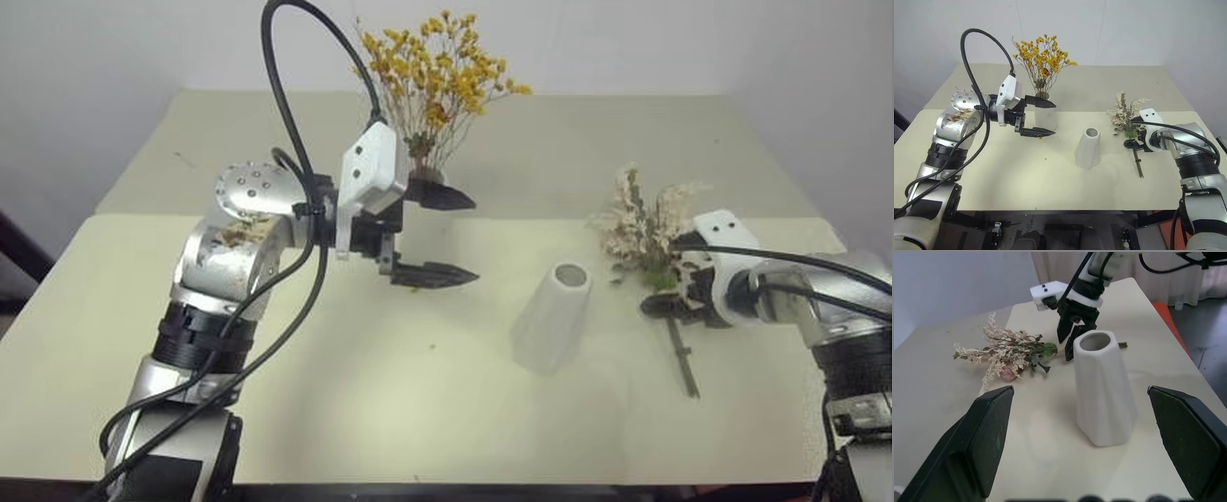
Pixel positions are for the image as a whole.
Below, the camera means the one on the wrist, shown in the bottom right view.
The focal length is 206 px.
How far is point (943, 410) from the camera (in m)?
0.395
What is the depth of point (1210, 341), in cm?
114.2
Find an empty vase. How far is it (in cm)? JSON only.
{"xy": [1102, 393], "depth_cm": 23.2}
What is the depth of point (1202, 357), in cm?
107.9
